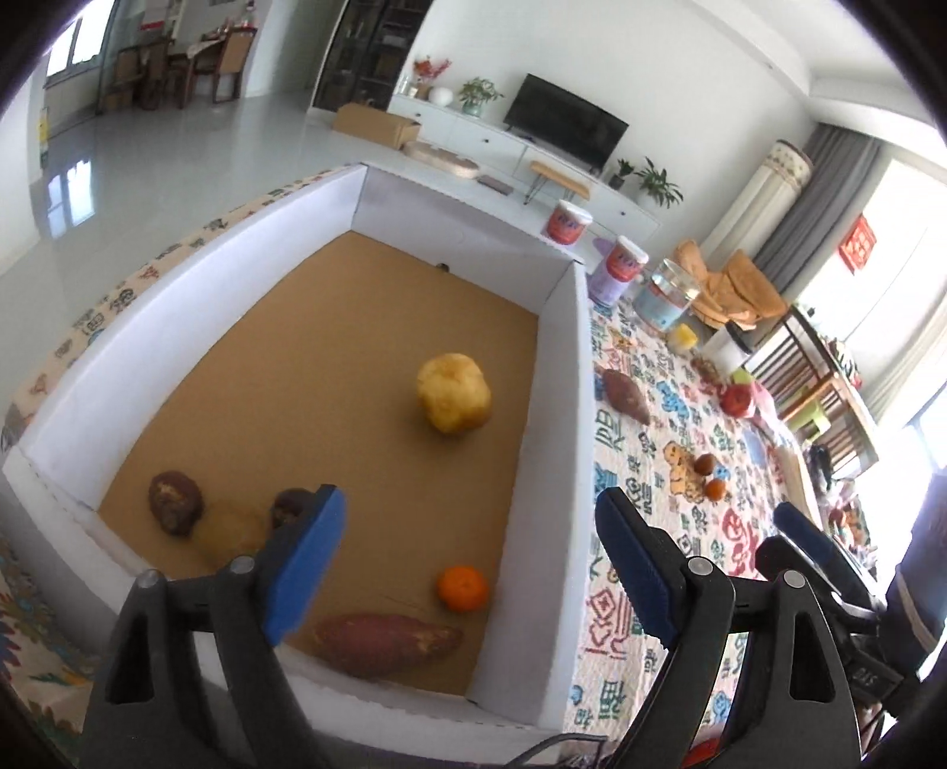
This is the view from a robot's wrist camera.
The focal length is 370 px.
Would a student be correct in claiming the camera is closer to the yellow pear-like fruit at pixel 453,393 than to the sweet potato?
no
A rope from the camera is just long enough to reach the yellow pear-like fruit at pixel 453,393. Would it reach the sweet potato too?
yes
